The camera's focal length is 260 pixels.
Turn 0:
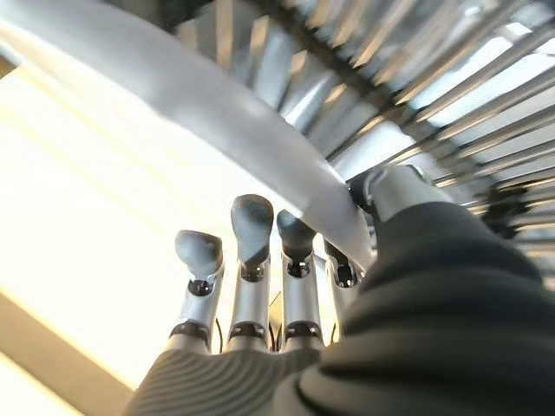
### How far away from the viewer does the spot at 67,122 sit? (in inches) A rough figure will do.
~15 in

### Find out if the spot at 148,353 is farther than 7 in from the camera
yes

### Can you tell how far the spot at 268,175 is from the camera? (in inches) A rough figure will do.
~3 in

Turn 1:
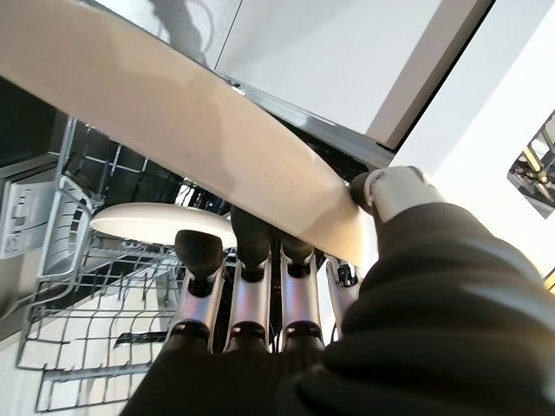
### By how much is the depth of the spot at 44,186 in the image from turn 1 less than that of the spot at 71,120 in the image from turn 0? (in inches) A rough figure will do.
2 in

